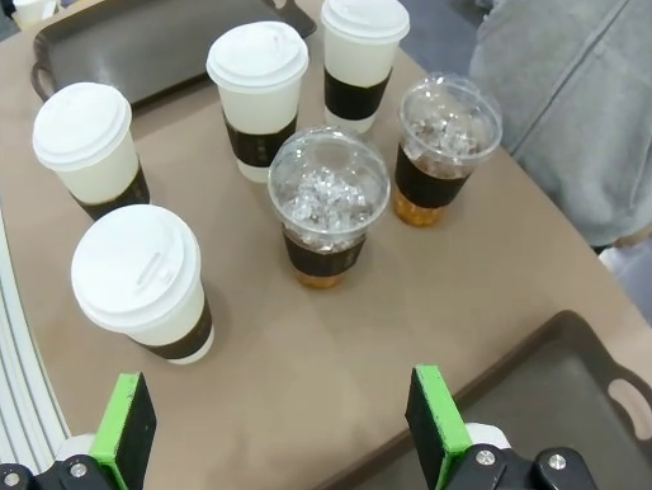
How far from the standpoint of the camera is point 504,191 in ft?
1.726

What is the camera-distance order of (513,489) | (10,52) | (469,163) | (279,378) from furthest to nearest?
(10,52)
(279,378)
(469,163)
(513,489)

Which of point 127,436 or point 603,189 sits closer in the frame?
point 127,436

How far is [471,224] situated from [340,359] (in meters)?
0.214

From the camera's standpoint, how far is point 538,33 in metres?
0.473

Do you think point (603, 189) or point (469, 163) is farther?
point (603, 189)

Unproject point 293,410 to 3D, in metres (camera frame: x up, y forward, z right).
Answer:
(-0.149, 0.396, -0.029)

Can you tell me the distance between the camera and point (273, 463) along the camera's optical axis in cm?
37.2

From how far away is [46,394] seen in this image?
50.4cm

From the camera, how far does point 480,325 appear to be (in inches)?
17.52

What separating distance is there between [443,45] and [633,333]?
1.924 meters

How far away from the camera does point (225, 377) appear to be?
40.6 centimetres

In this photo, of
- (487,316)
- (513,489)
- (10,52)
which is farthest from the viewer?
(10,52)

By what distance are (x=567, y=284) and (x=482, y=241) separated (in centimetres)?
11.3

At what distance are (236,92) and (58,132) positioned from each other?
16.1 cm

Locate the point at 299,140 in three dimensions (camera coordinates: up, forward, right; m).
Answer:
(0.077, 0.331, -0.019)

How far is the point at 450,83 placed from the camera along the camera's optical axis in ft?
1.216

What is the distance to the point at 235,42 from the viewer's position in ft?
1.231

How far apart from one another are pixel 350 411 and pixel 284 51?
1.062 feet

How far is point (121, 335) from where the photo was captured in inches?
16.33

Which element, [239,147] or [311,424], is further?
[239,147]

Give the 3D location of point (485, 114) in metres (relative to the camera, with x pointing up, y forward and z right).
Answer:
(0.107, 0.354, 0.131)

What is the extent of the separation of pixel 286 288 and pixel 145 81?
359 mm
